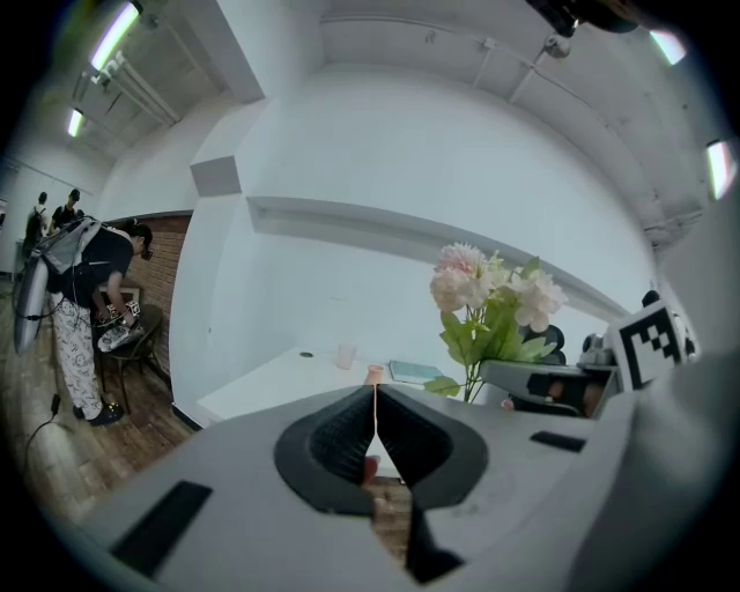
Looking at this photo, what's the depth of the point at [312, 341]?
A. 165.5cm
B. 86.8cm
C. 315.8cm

B. 86.8cm

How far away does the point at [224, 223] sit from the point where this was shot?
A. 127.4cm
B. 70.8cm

B. 70.8cm

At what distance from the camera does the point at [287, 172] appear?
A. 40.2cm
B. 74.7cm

B. 74.7cm

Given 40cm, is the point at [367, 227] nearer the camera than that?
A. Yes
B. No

B. No

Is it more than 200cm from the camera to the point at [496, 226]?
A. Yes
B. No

B. No

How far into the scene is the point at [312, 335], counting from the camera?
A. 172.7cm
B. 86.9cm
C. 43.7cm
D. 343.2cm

B. 86.9cm

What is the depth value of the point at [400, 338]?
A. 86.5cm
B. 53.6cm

A. 86.5cm

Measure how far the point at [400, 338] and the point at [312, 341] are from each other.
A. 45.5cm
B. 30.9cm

A. 45.5cm

